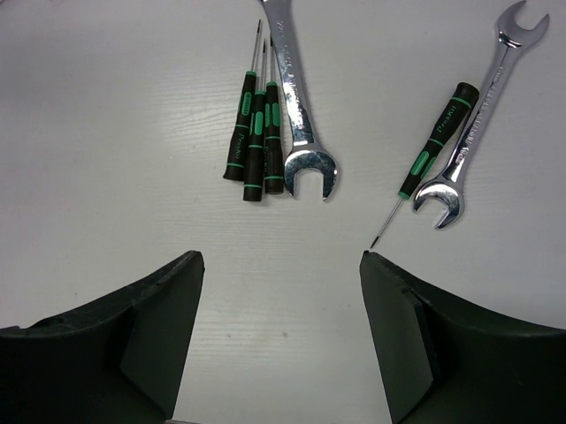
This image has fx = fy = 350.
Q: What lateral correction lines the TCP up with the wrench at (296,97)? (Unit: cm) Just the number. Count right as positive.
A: 1.3
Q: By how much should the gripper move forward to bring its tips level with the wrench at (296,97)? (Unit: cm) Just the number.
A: 18.9
